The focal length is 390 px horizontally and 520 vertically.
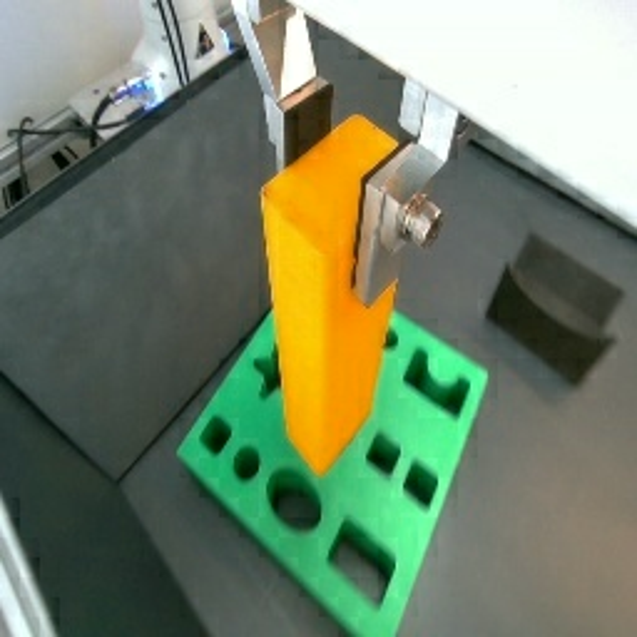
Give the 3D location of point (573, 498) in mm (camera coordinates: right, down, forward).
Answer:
(269, 137, 396)

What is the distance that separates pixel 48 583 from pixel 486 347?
18.14 inches

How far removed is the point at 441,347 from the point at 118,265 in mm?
351

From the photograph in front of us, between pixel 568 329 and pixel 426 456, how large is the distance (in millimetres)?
198

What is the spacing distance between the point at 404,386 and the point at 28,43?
0.838 meters

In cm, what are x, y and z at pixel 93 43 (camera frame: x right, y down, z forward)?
(-45.8, -43.9, 81.1)

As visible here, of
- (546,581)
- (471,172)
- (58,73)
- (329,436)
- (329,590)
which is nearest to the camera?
(329,436)

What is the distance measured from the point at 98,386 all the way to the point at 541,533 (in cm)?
46.2

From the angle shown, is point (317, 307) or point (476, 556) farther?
point (476, 556)

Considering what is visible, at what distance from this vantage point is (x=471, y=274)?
52.9cm

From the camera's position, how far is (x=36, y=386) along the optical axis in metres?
0.373

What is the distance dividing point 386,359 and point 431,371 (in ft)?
0.155

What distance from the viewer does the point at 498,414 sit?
440 millimetres

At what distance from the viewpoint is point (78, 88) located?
2.687 feet

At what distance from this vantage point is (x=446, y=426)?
382 mm

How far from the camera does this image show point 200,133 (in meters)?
0.452

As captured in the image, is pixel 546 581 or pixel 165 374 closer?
pixel 546 581

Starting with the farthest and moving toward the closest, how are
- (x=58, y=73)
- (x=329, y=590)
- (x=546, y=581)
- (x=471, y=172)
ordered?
(x=58, y=73) > (x=471, y=172) > (x=546, y=581) > (x=329, y=590)

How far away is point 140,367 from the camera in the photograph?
42.4cm

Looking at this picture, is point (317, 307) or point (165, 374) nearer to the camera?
point (317, 307)

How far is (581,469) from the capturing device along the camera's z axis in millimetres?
409

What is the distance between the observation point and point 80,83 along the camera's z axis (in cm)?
81.9

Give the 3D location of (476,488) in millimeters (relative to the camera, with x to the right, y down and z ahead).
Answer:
(173, 131, 404)
